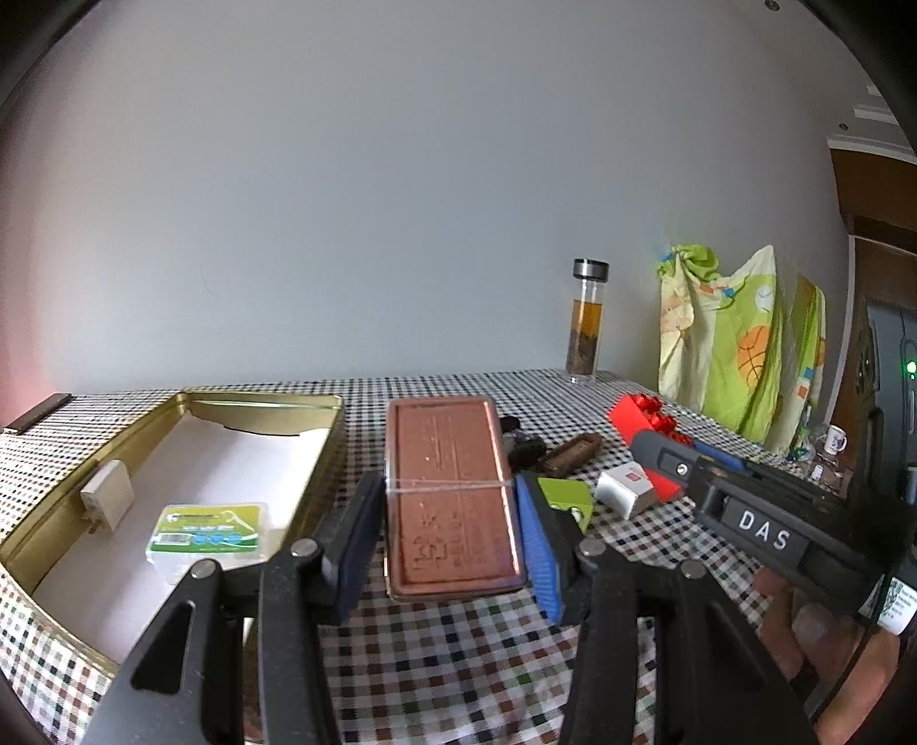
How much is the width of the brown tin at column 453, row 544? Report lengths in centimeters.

Maybe 4.1 cm.

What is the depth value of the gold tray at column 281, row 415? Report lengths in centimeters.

It's about 31.0 cm away.

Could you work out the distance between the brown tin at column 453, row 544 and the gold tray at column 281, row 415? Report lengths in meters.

That's roughly 0.268 m.

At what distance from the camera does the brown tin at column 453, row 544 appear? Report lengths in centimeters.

Close to 9.8 cm.

